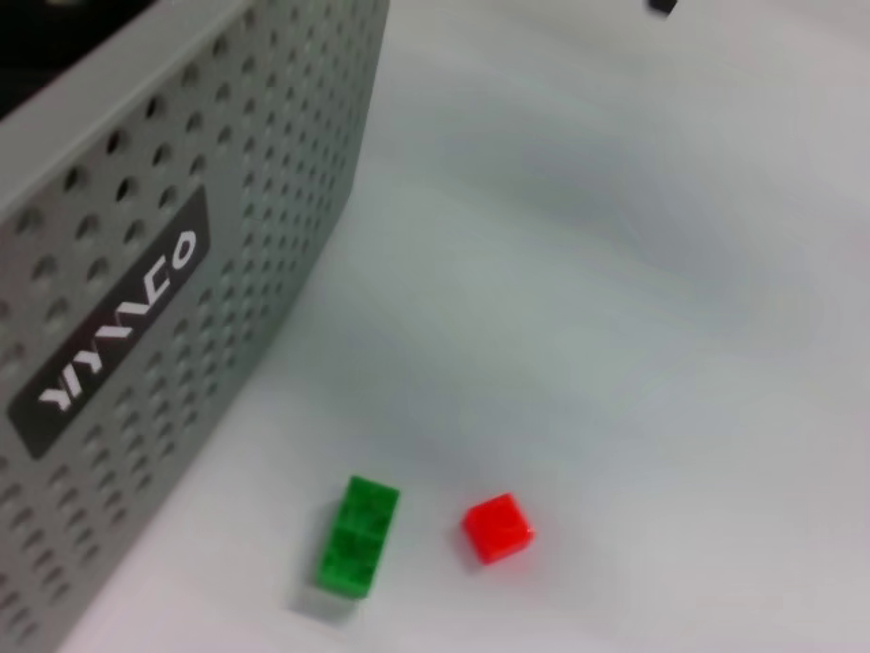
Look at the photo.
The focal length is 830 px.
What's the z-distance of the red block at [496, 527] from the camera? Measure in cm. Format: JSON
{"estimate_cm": 24.6}
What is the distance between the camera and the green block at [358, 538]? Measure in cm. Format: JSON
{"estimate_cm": 23.3}
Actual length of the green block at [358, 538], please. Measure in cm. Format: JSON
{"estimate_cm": 3.2}
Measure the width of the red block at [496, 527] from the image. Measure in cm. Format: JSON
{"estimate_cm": 1.7}
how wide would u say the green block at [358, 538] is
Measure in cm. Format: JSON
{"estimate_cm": 1.5}
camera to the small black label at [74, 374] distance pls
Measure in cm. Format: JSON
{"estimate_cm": 14.5}
